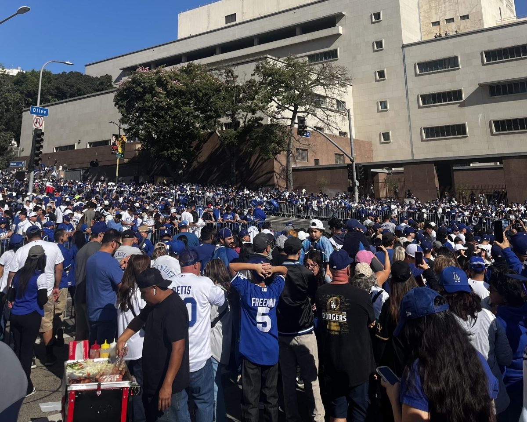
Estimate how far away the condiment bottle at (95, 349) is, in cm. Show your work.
Edges: (95, 341), (94, 358)
Real size ~ 16.9 cm
Apparent size = sqrt((95 - 94)**2 + (358 - 341)**2) = 17 px
Focal length ~ 400 px
Depth = focal length * real size / apparent size = 400 * 16.9 / 17 = 397.6 cm
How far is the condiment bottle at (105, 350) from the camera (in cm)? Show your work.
Edges: (106, 340), (104, 358)
Real size ~ 18.0 cm
Apparent size = sqrt((106 - 104)**2 + (358 - 340)**2) = 18 px
Depth = focal length * real size / apparent size = 400 * 18.0 / 18 = 400.0 cm
